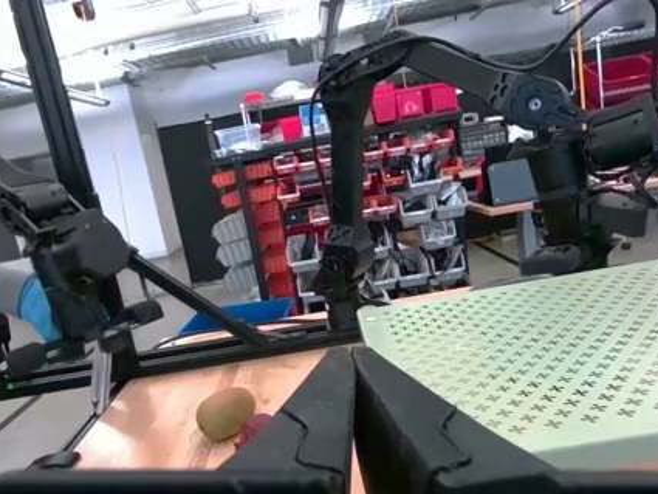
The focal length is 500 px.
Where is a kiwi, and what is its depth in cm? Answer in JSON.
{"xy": [225, 411], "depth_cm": 55.7}
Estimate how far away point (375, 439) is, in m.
0.081
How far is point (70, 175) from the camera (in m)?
0.723
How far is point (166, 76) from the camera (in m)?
5.066
